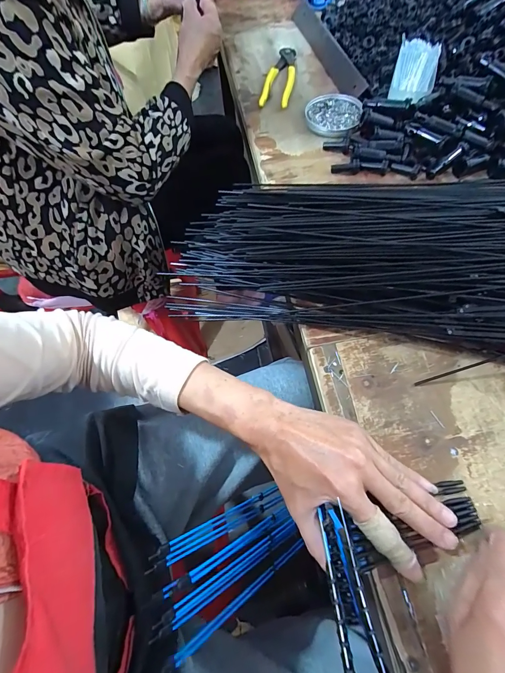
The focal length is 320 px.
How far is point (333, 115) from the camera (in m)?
0.513
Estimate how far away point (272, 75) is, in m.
0.563
